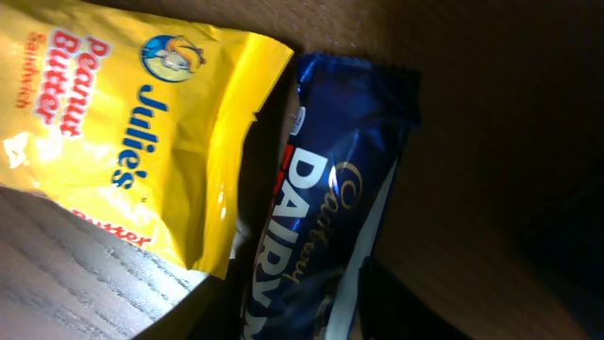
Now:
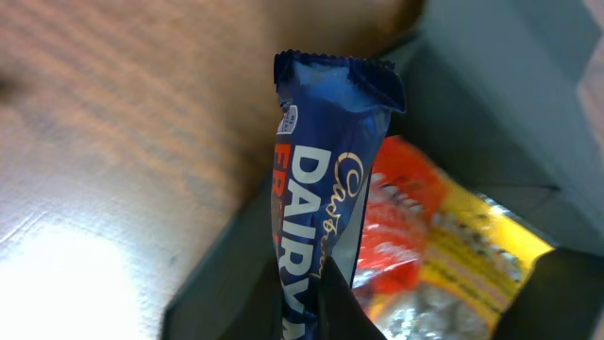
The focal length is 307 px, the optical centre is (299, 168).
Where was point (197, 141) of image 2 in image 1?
out of view
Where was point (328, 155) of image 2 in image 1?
moved
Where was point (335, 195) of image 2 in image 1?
moved
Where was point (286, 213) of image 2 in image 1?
moved
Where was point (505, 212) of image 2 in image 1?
out of view
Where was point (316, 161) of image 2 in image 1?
moved
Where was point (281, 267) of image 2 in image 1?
on the gripper
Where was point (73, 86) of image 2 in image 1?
out of view
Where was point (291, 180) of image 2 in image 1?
moved
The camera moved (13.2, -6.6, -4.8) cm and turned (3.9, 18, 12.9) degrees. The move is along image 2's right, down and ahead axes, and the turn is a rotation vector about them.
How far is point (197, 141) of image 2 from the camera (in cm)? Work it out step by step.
Match in image 1: out of view, so can't triangulate
Depth by eye ≈ 17.5 cm
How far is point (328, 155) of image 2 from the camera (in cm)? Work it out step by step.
Match in image 1: it moved, so can't triangulate
Depth by eye ≈ 7.6 cm
